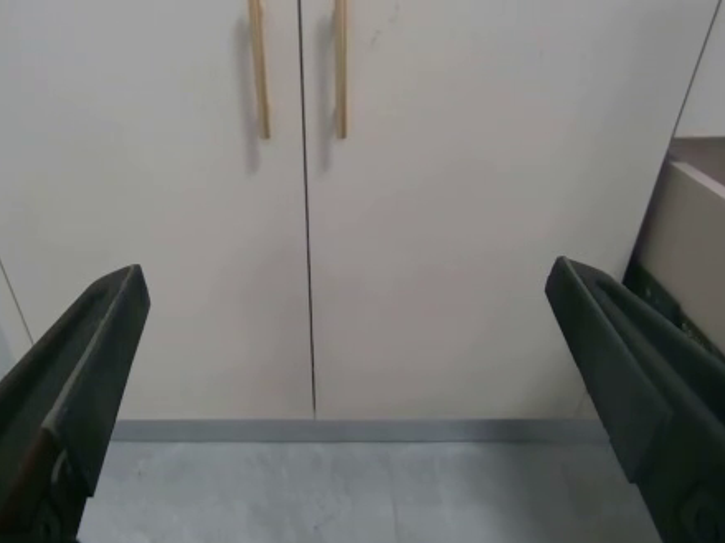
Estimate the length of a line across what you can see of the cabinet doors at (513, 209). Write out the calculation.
Actual size ≈ 39.3 cm
Edge pixels: (309, 209), (644, 209)
Size in the image = 644 - 309 = 335 px
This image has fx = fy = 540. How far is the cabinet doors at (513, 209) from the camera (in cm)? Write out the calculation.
Depth = focal length × actual size / size in the image = 540 × 39.3 / 335 = 63.3 cm
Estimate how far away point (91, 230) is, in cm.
63.4
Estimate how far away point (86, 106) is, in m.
0.551
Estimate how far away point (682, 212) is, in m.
0.574
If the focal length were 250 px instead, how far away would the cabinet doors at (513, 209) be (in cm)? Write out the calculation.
Depth = focal length × actual size / size in the image = 250 × 39.3 / 335 = 29.3 cm
